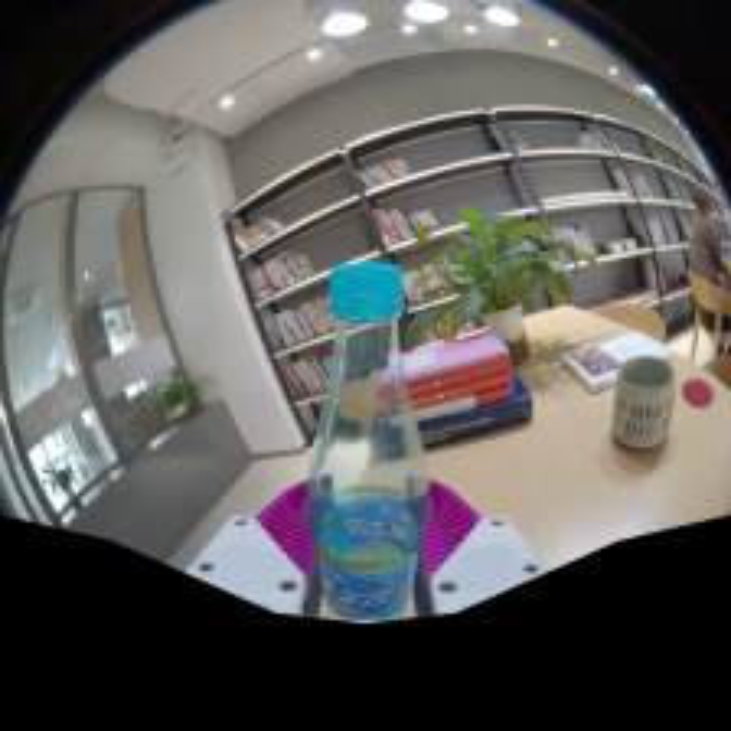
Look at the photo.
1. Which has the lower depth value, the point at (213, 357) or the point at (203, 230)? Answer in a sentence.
Measured from the camera, the closer of the point at (213, 357) and the point at (203, 230) is the point at (203, 230).
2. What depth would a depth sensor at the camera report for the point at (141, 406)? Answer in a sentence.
From where the picture was taken, the point at (141, 406) is about 1.77 m away.
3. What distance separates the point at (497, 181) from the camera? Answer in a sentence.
Along the camera's viewing axis, the point at (497, 181) is 1.59 m out.
